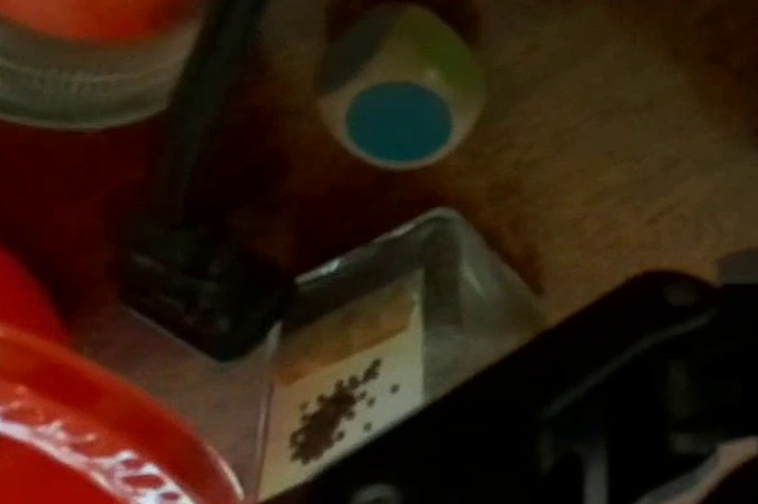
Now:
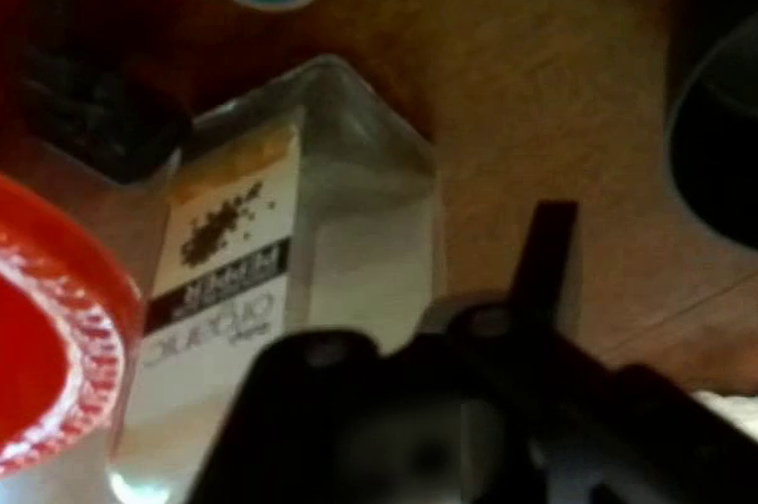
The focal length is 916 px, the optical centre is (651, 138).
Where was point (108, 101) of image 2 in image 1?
[219, 273]
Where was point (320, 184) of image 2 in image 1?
[441, 360]
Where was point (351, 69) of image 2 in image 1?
[466, 222]
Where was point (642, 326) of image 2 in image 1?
hidden
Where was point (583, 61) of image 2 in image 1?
[710, 207]
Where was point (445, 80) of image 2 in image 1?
[562, 231]
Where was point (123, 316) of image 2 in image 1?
out of view
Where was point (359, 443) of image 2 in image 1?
on the gripper
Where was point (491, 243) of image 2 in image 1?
hidden
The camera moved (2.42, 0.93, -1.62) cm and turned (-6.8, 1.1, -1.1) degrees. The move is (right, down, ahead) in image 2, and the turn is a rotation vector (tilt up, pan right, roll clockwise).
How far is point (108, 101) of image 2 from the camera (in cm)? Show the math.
Same point in image 1: (219, 273)
Lens distortion: small
Corrected for the turn = (219, 273) rotated by (6.8, -1.1, 1.1) degrees = (200, 156)
Shift in x = 200 - 108 = 92 px
Pixels from centre = 200 - 651 = -451 px
Depth = (focal length * move right - pixels from centre * move ahead) / shift = (916 * 2.42 - (-451) * (-1.62)) / 92 = (2216.72 - 730.62) / 92 = 1486.1 / 92 = 16.2 cm
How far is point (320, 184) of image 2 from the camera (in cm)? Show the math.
Same point in image 1: (441, 360)
Lens distortion: small
Corrected for the turn = (441, 360) rotated by (6.8, -1.1, 1.1) degrees = (424, 244)
Shift in x = 424 - 320 = 104 px
Pixels from centre = 424 - 651 = -227 px
Depth = (focal length * move right - pixels from centre * move ahead) / shift = (916 * 2.42 - (-227) * (-1.62)) / 104 = (2216.72 - 367.74) / 104 = 1848.98 / 104 = 17.8 cm
